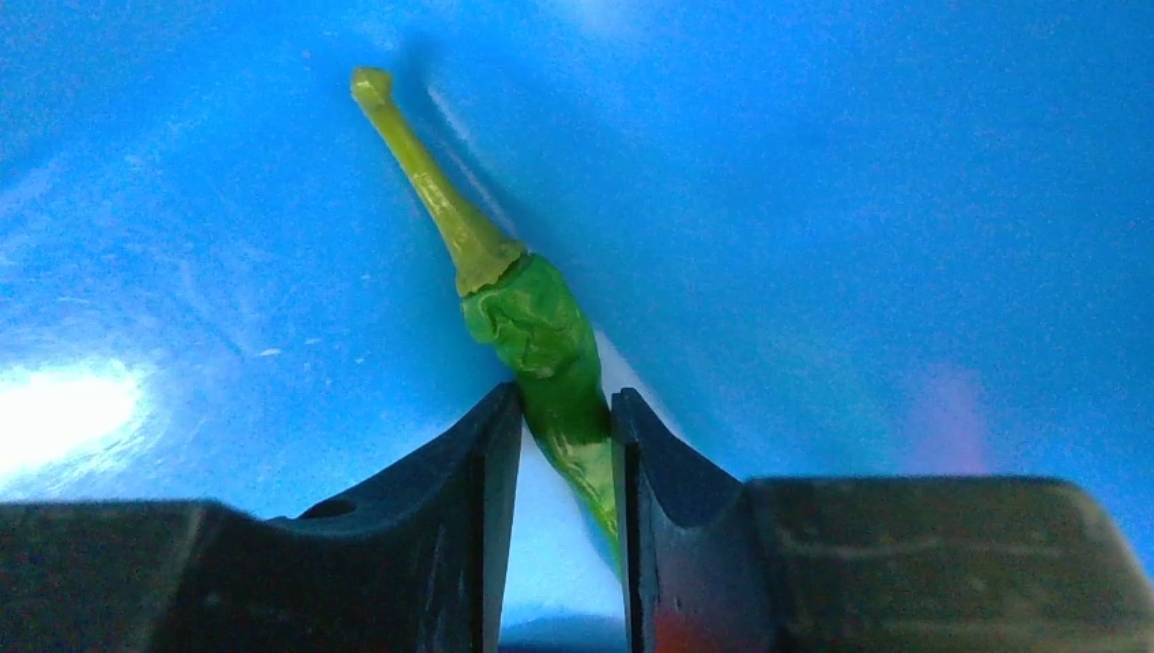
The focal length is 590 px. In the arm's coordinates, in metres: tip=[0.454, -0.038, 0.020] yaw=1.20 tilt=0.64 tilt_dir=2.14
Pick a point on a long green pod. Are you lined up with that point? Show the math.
Long green pod: pixel (542, 338)
Going straight down, the gripper lands at: (565, 397)
Offset right in the image ~ -0.008 m
Offset up in the image ~ 0.021 m
Image right, in the arm's axes = (cos(yaw), sin(yaw)) = (cos(1.20), sin(1.20)) = (0.362, 0.932)
Image up, in the arm's axes = (-sin(yaw), cos(yaw)) = (-0.932, 0.362)
Move = offset right * image right + offset up * image up = -0.008 * (0.362, 0.932) + 0.021 * (-0.932, 0.362) = (-0.022, 0.000) m
Goal = tip + move = (0.454, -0.038) + (-0.022, 0.000) = (0.432, -0.038) m
Distance to move = sqrt((-0.022)**2 + 0.000**2) = 0.022 m
Lined up (within 0.02 m)? 0.022 >= 0.02, so no
